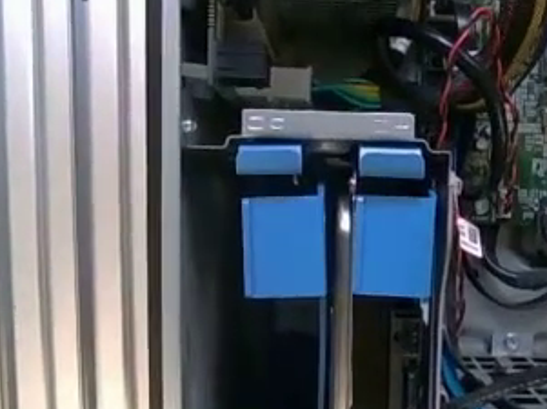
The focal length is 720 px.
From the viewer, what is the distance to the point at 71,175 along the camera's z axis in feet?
1.149

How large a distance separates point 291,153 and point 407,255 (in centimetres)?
4.0

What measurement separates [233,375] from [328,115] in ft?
0.462

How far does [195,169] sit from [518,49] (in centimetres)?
13.6

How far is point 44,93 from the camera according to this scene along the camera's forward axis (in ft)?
1.152

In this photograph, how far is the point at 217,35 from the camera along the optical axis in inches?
8.05

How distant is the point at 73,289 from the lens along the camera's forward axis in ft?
1.147

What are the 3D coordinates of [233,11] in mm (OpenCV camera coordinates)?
(-11, -55, 214)

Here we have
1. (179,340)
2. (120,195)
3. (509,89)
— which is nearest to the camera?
(179,340)

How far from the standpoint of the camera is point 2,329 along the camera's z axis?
0.351 meters

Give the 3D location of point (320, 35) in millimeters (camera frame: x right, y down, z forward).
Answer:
(21, -72, 318)

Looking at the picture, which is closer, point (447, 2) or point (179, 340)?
point (179, 340)

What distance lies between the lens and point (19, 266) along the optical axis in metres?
0.351

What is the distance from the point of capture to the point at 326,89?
0.247 m

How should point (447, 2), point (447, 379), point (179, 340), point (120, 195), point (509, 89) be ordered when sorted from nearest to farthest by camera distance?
point (179, 340) → point (447, 379) → point (509, 89) → point (447, 2) → point (120, 195)

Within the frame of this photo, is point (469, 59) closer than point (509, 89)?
Yes

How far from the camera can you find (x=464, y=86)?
263 millimetres

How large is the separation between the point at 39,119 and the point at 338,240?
207 millimetres

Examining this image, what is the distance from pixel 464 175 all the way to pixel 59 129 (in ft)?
0.618

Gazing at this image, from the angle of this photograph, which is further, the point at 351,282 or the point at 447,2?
the point at 447,2

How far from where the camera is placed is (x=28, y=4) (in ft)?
1.153

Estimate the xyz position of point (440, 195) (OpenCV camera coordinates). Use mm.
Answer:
(44, -2, 188)

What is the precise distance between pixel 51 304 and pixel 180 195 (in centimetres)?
19.7
